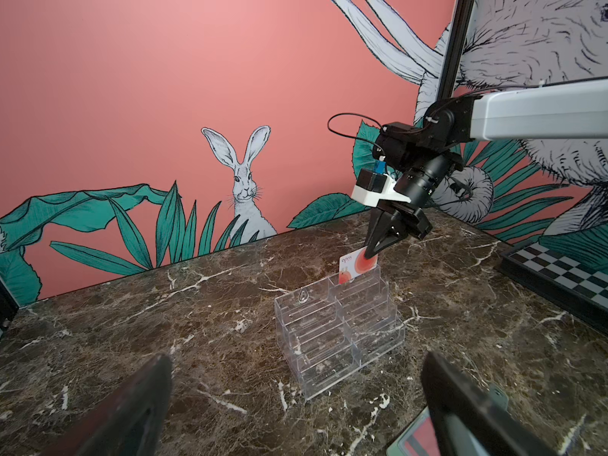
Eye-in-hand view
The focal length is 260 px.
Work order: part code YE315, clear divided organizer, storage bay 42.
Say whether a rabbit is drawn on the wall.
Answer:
Yes, a white rabbit is drawn on the wall.
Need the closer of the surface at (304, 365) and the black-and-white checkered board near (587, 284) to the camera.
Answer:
surface at (304, 365)
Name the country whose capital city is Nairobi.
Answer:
Nairobi is the capital of Kenya.
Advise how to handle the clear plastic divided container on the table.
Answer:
Grip it gently by its walls.
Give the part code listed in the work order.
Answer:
YE315
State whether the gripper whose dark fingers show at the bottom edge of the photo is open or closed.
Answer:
The gripper is open, with its fingers spread apart.
